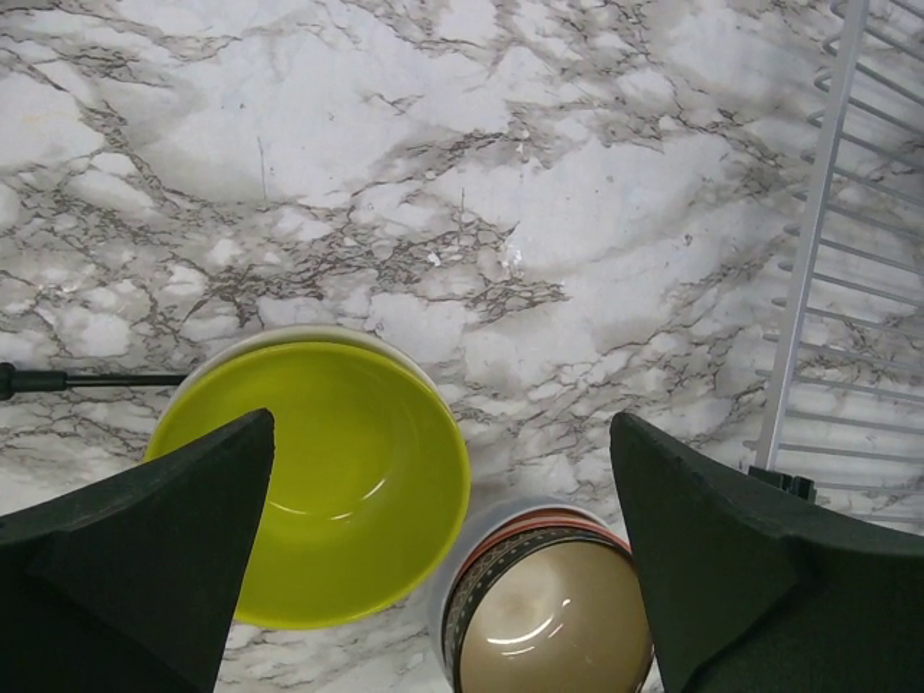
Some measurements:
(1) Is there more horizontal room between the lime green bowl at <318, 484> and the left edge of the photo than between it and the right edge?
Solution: No
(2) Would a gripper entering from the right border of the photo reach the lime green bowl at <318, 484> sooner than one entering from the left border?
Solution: No
